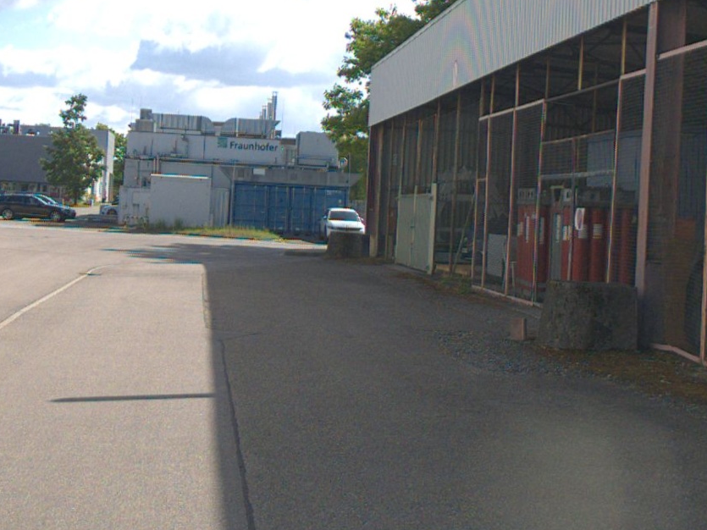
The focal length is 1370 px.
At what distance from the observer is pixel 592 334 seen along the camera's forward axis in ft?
51.7

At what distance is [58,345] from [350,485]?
7.65 metres

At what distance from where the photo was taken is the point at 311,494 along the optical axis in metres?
7.52

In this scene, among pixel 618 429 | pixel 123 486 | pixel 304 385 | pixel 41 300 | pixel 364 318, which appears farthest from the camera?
pixel 41 300

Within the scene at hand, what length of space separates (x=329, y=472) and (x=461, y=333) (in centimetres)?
962

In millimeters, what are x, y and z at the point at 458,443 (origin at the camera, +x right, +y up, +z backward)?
(693, -1137, -9390)

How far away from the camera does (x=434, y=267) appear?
32407mm

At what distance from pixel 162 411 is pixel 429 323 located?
8.94 m

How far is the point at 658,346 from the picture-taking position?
1608 centimetres

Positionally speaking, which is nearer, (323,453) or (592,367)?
(323,453)

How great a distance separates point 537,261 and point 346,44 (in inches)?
1239

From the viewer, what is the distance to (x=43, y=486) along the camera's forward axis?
7.54 meters

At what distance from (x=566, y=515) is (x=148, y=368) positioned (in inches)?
248

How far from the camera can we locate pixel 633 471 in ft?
28.2

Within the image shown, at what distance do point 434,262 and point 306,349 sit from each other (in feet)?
57.6

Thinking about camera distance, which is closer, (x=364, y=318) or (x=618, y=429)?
(x=618, y=429)

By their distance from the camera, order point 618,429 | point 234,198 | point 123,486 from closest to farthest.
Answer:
point 123,486
point 618,429
point 234,198

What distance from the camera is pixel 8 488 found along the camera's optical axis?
7.39m

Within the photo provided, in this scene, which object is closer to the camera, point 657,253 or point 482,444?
point 482,444

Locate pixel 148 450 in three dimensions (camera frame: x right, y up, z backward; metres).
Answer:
(-1.31, -1.14, -8.73)

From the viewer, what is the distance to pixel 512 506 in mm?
7363

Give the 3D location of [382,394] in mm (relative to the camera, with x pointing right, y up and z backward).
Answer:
(229, -1028, -11511)

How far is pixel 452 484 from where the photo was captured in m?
7.93
